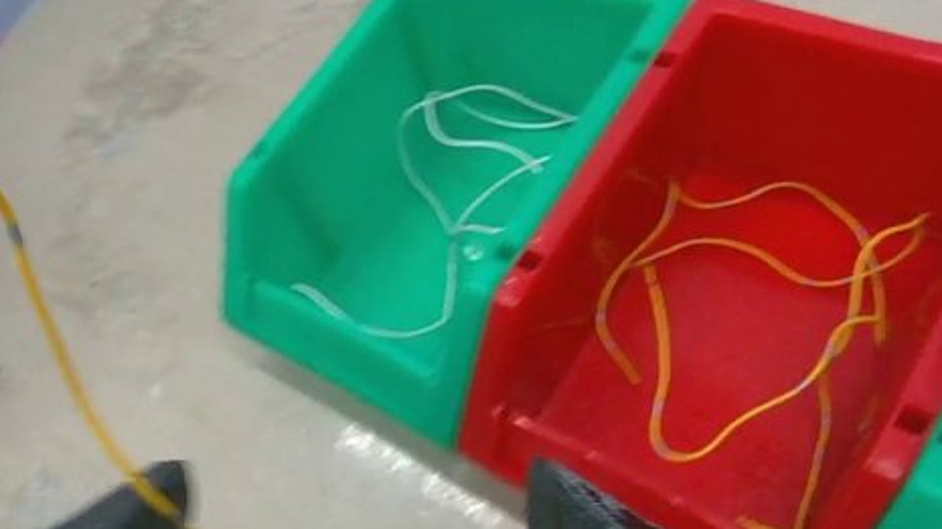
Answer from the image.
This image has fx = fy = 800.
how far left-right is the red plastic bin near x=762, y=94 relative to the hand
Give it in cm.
14.4cm right

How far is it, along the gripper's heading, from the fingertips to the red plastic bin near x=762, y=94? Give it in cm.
17.9cm

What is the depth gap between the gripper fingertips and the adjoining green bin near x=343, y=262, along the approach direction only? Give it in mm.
195mm

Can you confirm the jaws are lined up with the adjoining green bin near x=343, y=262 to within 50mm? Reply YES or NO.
NO

